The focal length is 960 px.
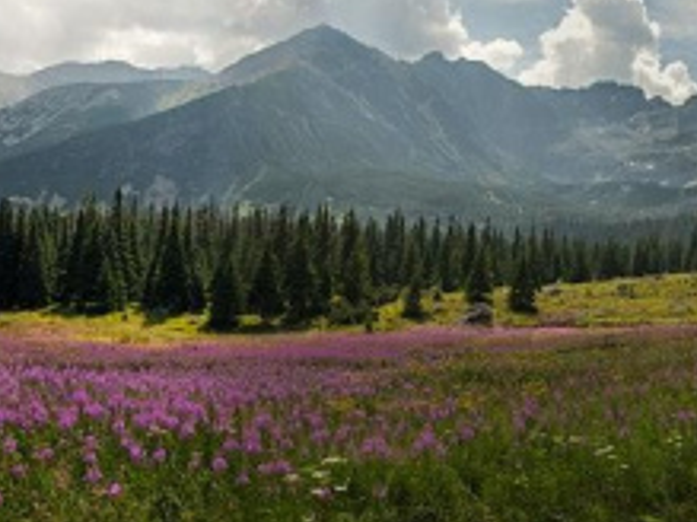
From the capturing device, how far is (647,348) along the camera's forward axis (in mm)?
32966

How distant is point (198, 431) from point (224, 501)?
6.81 feet

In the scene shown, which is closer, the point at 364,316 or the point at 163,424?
the point at 163,424

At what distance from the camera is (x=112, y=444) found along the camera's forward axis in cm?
985

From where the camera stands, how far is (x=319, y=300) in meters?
76.2

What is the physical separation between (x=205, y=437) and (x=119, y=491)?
8.01 feet

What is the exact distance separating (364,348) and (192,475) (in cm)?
3042

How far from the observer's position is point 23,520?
7305 mm

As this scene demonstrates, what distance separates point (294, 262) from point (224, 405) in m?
64.7

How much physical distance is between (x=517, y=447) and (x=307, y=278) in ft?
212

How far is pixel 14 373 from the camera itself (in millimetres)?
14145

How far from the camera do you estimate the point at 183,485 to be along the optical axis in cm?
895

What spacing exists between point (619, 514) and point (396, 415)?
431 cm

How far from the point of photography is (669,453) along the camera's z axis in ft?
37.6

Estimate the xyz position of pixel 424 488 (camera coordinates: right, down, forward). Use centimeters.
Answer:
(76, 227, 968)

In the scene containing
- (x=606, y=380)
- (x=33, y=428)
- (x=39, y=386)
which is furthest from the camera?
(x=606, y=380)

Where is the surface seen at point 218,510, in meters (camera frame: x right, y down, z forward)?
(-1.13, 2.15, 8.34)

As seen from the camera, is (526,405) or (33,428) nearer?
(33,428)

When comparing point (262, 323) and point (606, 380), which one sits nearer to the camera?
point (606, 380)

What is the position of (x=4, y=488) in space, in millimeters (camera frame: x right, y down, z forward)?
(-2806, 1853, 7876)

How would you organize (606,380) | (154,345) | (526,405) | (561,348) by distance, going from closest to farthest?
(526,405)
(606,380)
(561,348)
(154,345)

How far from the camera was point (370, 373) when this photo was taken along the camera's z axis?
25.4 m

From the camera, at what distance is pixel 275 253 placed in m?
78.5
